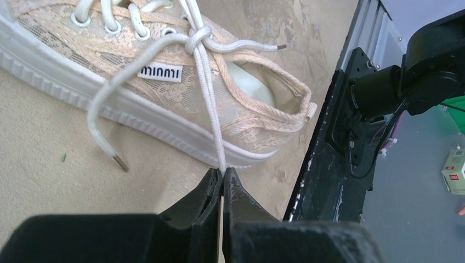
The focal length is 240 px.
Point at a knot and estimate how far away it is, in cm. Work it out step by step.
Location: (204, 32)
Endpoints: (185, 50), (208, 27)
Size in pixels = √((208 − 185)² + (50 − 27)²) = 33 px
Actual size ≈ 1.7 cm
Distance from the camera = focal length × actual size ÷ size in pixels = 240 × 1.7 ÷ 33 = 12.4 cm
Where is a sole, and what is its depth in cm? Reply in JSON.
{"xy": [58, 76], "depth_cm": 12.8}
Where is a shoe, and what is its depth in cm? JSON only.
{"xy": [141, 63], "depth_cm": 12.4}
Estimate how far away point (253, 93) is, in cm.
15.8
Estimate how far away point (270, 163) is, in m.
0.248
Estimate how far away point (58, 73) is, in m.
0.126
